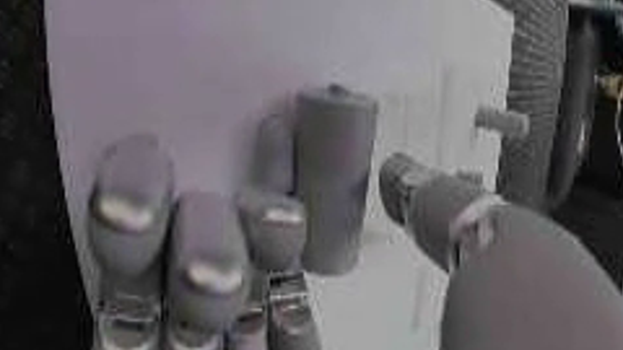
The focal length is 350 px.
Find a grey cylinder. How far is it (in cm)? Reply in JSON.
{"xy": [333, 128], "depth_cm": 12.3}
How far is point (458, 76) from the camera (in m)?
0.236
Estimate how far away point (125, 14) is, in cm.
9.0
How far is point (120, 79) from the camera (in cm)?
9.4
